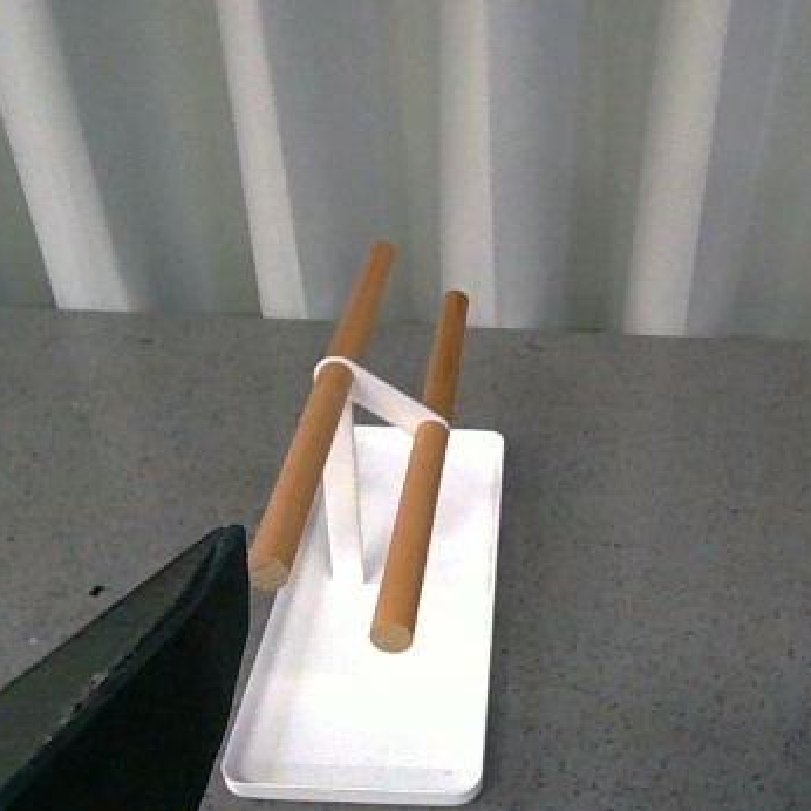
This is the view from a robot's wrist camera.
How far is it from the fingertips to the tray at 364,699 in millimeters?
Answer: 357
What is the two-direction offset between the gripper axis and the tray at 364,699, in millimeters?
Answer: left: 87 / down: 272
